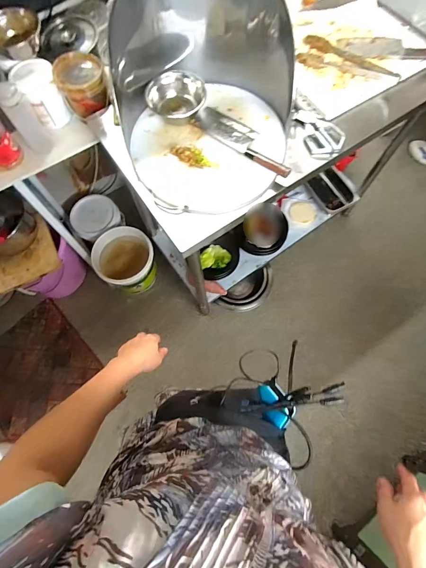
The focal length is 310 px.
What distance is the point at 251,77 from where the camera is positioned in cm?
75.9

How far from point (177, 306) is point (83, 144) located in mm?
753

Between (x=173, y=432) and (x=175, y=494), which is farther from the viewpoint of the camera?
(x=173, y=432)

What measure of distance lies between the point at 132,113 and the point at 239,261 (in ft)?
2.187

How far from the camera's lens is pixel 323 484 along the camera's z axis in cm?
119.5

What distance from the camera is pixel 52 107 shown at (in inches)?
34.94

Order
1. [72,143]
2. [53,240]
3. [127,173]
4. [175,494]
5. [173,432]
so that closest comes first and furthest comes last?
[175,494]
[173,432]
[127,173]
[72,143]
[53,240]

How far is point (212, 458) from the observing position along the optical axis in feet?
1.174

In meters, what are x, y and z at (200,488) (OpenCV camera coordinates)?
(-0.008, 0.141, 0.216)

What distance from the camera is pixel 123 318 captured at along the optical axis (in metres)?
1.498

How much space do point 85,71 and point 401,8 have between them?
135.2 cm

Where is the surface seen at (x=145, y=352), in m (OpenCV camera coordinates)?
(-0.118, 0.120, 0.545)

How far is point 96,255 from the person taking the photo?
1355 millimetres

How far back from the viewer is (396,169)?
70.98 inches

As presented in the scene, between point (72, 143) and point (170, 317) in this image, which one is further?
point (170, 317)

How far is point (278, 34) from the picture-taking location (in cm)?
66.3

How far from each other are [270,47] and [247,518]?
82.9 cm

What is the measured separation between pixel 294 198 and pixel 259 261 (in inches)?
13.91

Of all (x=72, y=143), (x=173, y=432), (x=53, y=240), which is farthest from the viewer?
(x=53, y=240)

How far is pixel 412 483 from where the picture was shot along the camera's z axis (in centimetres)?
45.7

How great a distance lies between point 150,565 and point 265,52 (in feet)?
2.830

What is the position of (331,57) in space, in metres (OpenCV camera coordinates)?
(0.328, -0.629, 0.866)
